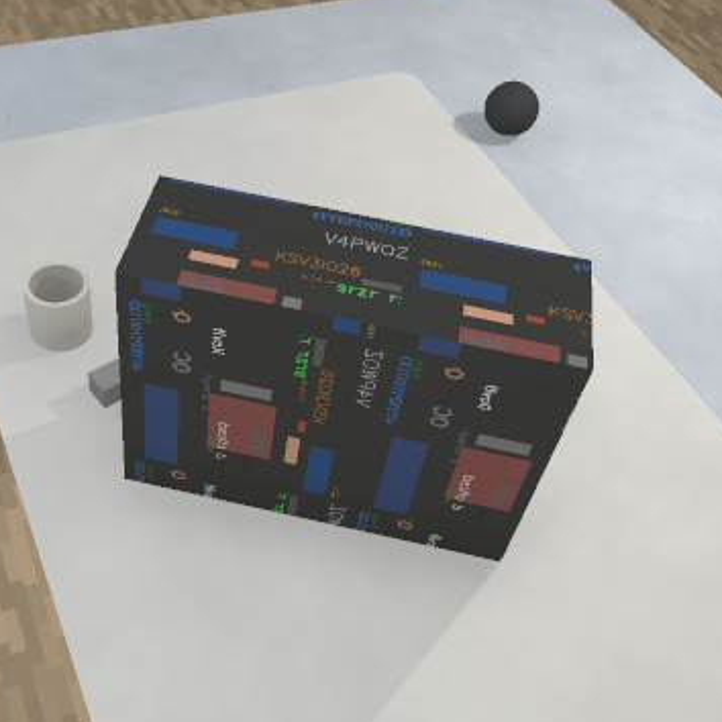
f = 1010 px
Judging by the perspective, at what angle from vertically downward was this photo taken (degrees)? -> 42
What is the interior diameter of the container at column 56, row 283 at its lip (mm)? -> 32
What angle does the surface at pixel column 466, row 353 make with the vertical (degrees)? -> 2
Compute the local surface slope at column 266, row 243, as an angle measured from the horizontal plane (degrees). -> 0
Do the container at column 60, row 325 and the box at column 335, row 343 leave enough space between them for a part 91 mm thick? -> No
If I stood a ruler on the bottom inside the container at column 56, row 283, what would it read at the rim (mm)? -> 36
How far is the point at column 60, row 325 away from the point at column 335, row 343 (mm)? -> 220
